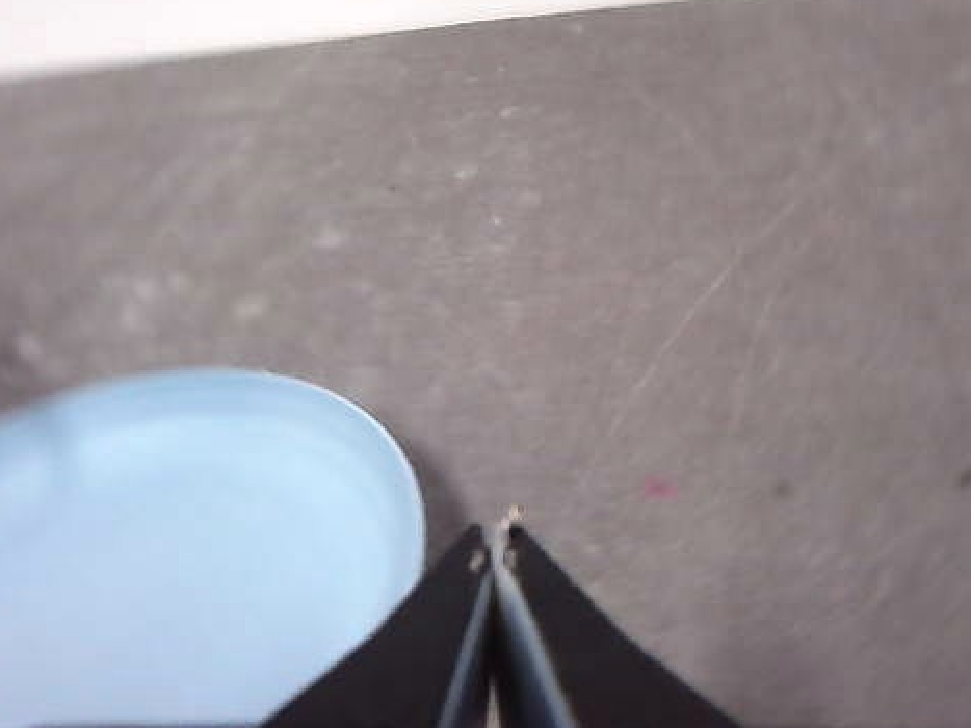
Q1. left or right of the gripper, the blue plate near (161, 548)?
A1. left

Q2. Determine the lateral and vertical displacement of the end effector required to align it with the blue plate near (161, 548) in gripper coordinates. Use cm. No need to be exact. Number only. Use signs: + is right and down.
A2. [-11, 9]

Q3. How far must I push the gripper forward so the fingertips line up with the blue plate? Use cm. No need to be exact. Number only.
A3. 15

